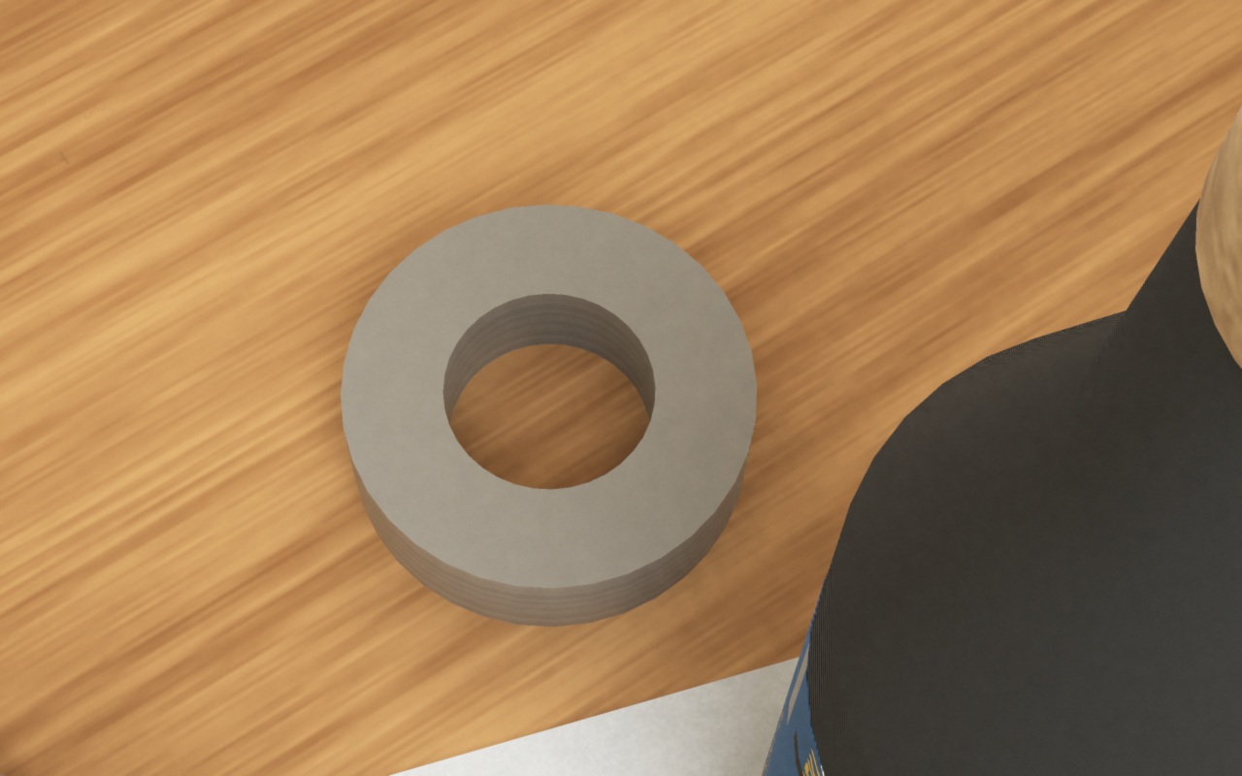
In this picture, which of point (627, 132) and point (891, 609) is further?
point (627, 132)

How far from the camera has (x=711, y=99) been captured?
1.306 ft

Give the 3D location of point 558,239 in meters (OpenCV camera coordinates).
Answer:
(-0.010, -0.023, 0.366)

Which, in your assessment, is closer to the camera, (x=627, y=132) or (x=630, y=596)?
(x=630, y=596)

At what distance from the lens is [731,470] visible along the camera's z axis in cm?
35.2

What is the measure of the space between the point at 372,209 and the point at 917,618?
20.3cm

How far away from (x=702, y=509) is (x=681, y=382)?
2.1 centimetres

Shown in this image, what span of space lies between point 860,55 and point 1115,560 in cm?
23.6

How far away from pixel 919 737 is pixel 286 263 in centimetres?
20.2

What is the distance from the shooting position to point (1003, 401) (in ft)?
0.655

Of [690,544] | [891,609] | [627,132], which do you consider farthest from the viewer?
[627,132]

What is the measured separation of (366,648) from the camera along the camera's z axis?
0.359 meters

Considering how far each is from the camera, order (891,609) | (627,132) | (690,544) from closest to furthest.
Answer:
(891,609) → (690,544) → (627,132)

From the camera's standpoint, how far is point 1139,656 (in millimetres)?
181

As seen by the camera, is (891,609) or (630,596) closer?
(891,609)

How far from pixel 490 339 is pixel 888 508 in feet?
0.542

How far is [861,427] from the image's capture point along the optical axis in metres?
0.375

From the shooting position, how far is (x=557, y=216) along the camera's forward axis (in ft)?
1.206

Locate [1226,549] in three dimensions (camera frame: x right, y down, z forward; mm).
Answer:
(42, 11, 163)

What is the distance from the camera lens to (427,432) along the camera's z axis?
13.90 inches

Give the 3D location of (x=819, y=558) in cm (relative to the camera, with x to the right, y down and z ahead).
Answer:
(3.1, 2.6, 36.7)

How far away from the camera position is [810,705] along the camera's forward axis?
237mm

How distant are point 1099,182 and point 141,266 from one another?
15.9 cm
